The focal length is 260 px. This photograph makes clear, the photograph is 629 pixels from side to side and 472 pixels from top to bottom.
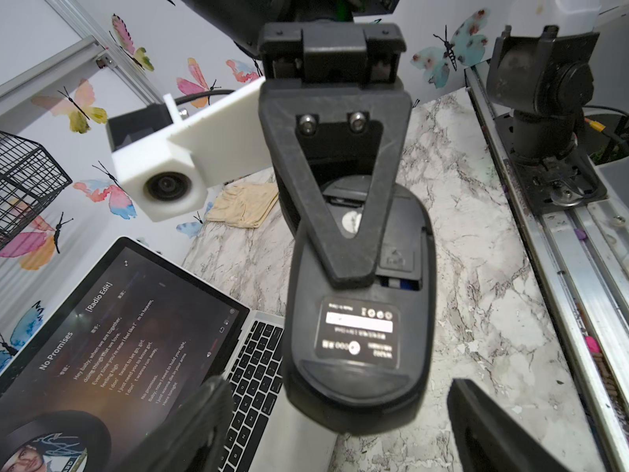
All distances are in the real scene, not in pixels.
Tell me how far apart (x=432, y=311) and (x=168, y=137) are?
0.435 feet

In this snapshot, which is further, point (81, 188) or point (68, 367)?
point (81, 188)

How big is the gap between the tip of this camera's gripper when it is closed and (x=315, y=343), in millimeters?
23

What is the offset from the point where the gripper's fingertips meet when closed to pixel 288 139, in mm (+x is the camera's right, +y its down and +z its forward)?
(-18, -86, 7)

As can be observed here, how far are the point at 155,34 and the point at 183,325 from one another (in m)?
0.60

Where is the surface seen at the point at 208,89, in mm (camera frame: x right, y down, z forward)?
(-256, -338, 686)

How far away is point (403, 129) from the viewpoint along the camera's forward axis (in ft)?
0.34

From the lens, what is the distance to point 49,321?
1.018 feet

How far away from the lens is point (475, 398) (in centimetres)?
7.4

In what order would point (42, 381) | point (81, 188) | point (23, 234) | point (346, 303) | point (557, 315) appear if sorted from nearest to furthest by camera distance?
point (346, 303)
point (557, 315)
point (42, 381)
point (23, 234)
point (81, 188)

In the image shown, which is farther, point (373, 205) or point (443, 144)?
point (443, 144)

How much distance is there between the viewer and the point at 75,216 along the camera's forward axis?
0.56m

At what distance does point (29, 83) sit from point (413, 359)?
748 millimetres

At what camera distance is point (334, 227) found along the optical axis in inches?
3.64

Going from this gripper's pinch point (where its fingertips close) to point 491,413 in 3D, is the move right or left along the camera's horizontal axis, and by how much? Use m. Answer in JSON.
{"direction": "right", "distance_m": 0.040}

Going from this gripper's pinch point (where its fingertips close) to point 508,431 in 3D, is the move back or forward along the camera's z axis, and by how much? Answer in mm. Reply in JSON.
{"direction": "back", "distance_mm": 32}

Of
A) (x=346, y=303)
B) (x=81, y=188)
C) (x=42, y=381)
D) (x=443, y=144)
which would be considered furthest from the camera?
(x=81, y=188)

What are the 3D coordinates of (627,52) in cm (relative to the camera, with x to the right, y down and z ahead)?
(46.9, -25.8, 36.0)

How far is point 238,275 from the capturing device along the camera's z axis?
0.54 m

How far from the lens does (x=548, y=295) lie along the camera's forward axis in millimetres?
252

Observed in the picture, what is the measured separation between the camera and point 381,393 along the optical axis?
7.7 cm

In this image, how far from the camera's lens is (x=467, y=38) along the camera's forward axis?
50.8 centimetres

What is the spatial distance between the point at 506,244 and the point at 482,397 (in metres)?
0.29

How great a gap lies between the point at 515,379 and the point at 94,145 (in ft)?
2.66

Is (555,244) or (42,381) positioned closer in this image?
(555,244)

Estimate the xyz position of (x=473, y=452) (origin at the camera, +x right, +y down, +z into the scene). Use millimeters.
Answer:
(49, 62, 75)

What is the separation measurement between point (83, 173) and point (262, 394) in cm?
55.8
